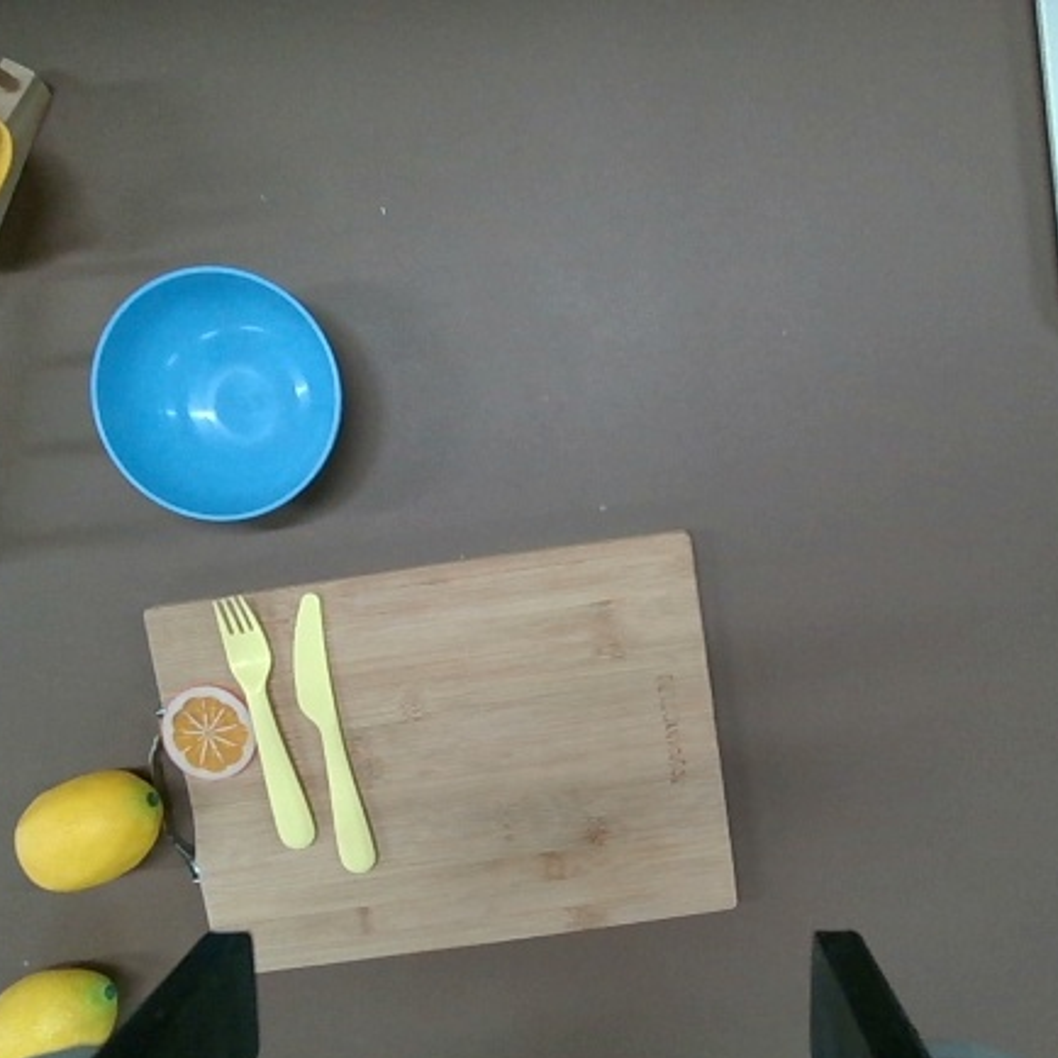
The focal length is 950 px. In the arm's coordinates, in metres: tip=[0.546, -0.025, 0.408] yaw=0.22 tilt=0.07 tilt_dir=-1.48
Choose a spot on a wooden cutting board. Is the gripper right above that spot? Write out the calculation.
Wooden cutting board: pixel (525, 695)
Where the gripper would land: (584, 592)
Gap right in the picture ≈ -0.037 m
Gap up in the picture ≈ -0.061 m
Picture right, in the arm's axes = (cos(yaw), sin(yaw)) = (cos(0.22), sin(0.22)) = (0.976, 0.218)
Picture up, in the arm's axes = (-sin(yaw), cos(yaw)) = (-0.218, 0.976)
Move = gap right * picture right + gap up * picture up = -0.037 * (0.976, 0.218) + (-0.061) * (-0.218, 0.976) = (-0.023, -0.068) m
Target = tip + move = (0.546, -0.025) + (-0.023, -0.068) = (0.523, -0.093) m
Length of the move = sqrt((-0.023)^2 + (-0.068)^2) = 0.072 m
Lined up (within 0.02 m)? 0.072 >= 0.02, so no
